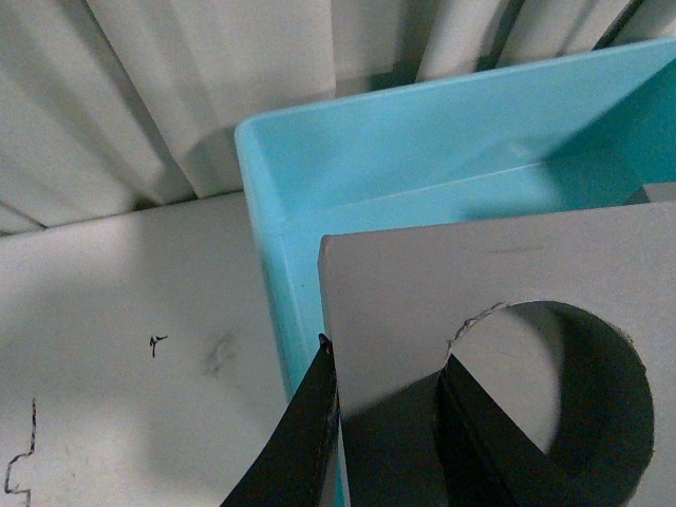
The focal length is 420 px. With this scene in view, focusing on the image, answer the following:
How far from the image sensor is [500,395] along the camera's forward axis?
0.101 meters

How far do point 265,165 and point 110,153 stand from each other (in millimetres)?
100

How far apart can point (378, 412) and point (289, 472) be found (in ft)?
0.089

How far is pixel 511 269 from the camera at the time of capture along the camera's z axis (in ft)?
0.291

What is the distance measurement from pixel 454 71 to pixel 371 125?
0.064 m

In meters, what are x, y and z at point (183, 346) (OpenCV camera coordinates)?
(-0.105, 0.060, 0.287)

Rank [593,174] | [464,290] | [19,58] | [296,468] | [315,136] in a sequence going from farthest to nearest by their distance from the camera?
[593,174]
[315,136]
[19,58]
[464,290]
[296,468]

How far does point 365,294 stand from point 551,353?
0.052 metres

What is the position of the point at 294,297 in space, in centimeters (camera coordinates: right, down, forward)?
(-3.1, 2.6, 29.6)

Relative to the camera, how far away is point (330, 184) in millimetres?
305

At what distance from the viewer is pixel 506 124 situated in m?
0.298

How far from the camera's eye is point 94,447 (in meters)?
0.260

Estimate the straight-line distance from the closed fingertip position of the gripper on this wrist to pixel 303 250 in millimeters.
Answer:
216

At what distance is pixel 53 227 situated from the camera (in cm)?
32.9

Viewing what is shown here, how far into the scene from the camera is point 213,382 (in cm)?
27.6

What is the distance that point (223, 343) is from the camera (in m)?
0.287

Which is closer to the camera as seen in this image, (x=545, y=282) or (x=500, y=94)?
(x=545, y=282)

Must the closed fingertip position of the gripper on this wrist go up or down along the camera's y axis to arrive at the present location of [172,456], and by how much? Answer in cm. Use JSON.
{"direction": "down", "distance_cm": 10.0}

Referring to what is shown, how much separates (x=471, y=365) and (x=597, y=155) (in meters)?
0.334

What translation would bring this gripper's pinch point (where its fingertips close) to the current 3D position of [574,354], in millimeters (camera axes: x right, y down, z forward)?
(49, 2, 1)

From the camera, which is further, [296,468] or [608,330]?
[608,330]

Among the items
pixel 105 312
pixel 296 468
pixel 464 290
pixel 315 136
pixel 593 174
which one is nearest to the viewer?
pixel 296 468

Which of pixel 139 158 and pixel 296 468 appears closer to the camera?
pixel 296 468

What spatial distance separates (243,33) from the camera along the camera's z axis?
0.662 ft

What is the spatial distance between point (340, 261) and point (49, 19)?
190 mm

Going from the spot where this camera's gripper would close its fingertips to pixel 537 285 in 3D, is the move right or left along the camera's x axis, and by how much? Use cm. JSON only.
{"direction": "right", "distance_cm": 3.3}

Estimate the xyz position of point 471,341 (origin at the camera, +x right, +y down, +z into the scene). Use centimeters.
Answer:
(3.2, 2.0, 10.2)
